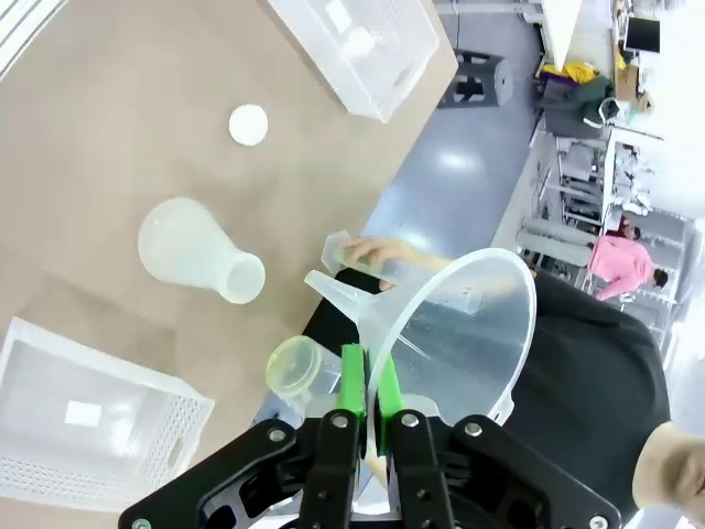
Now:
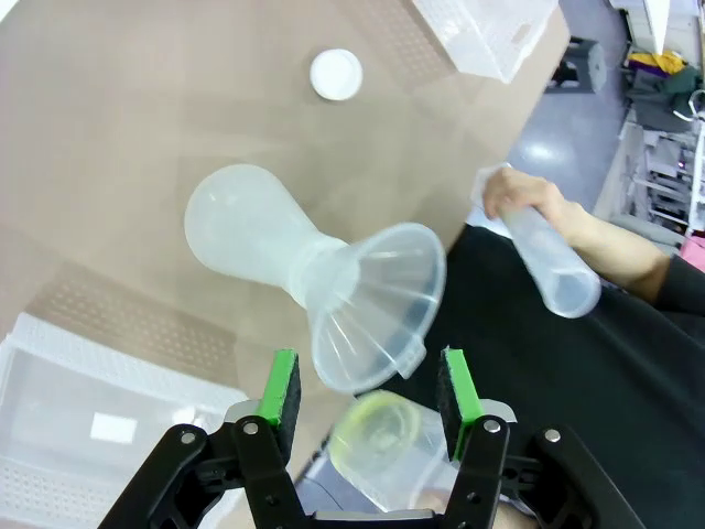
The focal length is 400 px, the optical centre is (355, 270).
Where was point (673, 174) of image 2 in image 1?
[586, 178]
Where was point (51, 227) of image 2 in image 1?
[39, 249]
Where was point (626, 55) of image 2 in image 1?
[538, 66]
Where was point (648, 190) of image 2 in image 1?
[561, 194]
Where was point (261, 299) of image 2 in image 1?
[195, 301]
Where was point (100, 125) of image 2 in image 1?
[76, 170]
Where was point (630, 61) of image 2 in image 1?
[541, 72]
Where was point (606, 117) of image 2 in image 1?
[514, 126]
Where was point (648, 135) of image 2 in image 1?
[560, 141]
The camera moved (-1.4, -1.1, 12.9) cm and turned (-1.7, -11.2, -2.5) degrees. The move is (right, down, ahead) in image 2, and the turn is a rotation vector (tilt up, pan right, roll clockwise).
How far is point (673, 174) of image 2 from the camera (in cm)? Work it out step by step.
Same point in image 1: (586, 178)
Lens distortion: too large to triangulate
Estimated depth ~ 366.6 cm
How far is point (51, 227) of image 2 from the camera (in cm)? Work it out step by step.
Same point in image 1: (39, 249)
Lens distortion: too large to triangulate
Estimated depth ~ 26.4 cm
